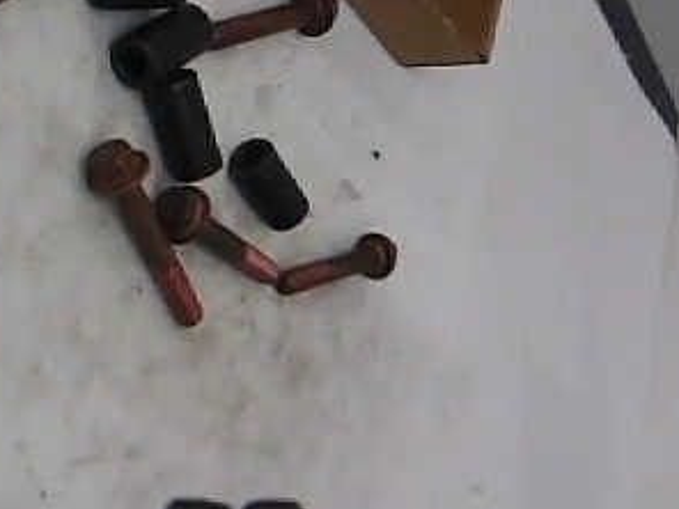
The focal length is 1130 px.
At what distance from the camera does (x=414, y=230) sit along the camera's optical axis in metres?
0.541

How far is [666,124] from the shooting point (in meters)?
0.934

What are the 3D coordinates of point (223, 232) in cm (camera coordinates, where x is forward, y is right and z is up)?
(38.6, -4.0, 0.8)

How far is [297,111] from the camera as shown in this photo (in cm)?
44.7

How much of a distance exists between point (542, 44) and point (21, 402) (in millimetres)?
456

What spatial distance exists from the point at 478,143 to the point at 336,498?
219 millimetres

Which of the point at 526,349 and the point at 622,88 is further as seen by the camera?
the point at 622,88

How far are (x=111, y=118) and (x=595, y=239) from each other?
0.494m

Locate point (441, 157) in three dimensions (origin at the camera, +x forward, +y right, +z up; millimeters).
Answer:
(566, 50, 48)

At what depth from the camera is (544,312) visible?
0.697 m

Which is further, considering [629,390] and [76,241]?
[629,390]

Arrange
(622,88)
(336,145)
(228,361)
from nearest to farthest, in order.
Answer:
(228,361) → (336,145) → (622,88)

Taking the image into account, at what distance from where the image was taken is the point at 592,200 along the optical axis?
77.5cm

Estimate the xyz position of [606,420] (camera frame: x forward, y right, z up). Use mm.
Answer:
(803, 182, -115)

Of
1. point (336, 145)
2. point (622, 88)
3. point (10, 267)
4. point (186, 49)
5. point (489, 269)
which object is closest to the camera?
point (10, 267)

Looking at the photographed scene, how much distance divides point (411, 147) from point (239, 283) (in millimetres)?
155

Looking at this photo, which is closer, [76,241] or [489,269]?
[76,241]

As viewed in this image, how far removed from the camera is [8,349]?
0.312 m

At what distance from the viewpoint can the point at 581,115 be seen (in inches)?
29.54

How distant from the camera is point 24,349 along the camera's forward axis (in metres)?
0.318

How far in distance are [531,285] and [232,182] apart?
12.06 inches

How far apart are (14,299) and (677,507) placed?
2.170 ft

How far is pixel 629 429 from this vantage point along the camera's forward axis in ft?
2.794
